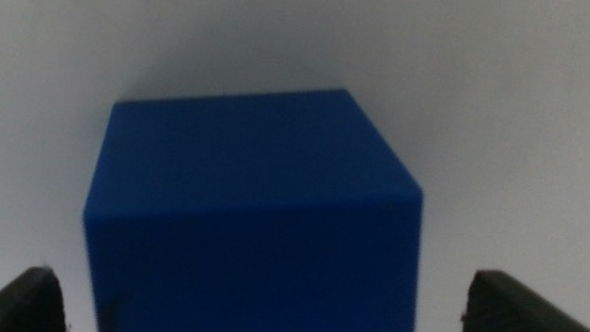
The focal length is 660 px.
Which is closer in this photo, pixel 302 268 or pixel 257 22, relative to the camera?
pixel 302 268

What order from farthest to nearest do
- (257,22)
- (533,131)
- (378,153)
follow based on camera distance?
1. (533,131)
2. (257,22)
3. (378,153)

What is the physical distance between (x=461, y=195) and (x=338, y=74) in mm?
43

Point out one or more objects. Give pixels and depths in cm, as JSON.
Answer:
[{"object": "blue cube", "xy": [252, 214], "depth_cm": 9.3}]

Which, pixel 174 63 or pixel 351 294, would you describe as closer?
pixel 351 294

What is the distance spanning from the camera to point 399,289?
0.102 meters

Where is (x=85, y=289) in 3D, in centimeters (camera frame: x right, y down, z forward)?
(-5.0, 2.9, 15.3)

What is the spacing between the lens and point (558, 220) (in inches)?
6.55

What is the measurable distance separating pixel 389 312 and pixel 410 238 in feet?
0.042

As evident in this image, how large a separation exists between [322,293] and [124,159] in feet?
0.130

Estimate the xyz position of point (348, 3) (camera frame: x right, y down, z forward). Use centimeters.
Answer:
(1.1, -3.4, 13.8)

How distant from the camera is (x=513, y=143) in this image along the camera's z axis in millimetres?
157

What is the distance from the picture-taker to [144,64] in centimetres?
13.6

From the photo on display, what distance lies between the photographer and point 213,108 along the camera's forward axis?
13.4 cm

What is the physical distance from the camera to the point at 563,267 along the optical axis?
172 mm

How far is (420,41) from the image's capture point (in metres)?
0.143

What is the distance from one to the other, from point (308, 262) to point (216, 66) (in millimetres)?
57

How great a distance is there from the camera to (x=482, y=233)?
165 mm
